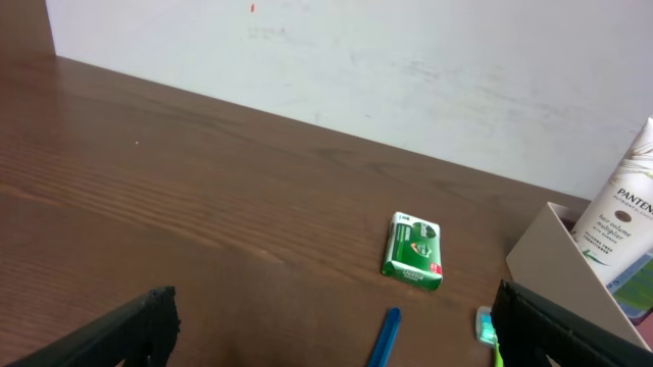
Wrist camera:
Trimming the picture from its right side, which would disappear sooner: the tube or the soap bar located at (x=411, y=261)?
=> the tube
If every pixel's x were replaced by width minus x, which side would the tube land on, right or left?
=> left
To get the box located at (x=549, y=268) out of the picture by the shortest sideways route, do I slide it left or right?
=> right
